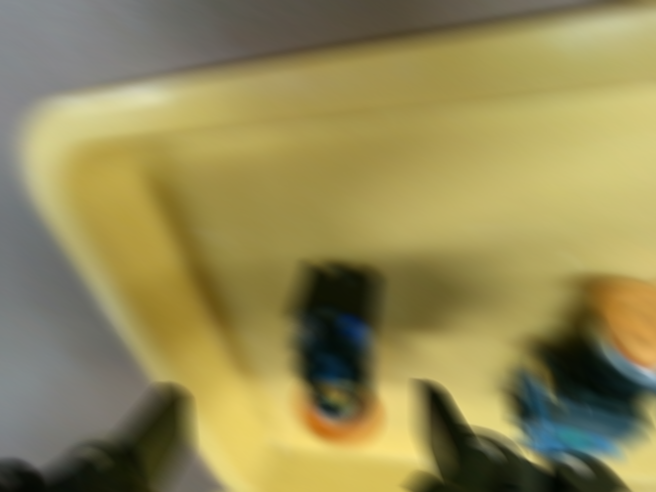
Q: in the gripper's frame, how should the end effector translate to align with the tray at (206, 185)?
3.7 centimeters to the left / 8.5 centimeters up

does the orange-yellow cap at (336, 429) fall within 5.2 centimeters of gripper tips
yes

